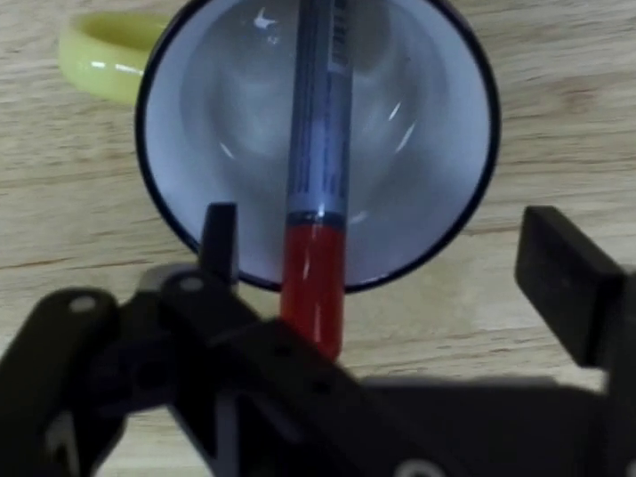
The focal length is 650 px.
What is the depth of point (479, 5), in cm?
24.1
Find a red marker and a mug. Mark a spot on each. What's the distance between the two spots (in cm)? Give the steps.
Red marker: pixel (314, 220), depth ≈ 18.2 cm
Mug: pixel (413, 144), depth ≈ 20.3 cm
Gap in the image plane ≈ 3.9 cm
Depth gap = 20.3 - 18.2 = 2.1 cm
Total distance = √(gap in the image plane² + depth gap²) = √(3.9² + 2.1²) = 4.4 cm
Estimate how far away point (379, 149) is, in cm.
21.3
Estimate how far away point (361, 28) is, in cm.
23.5
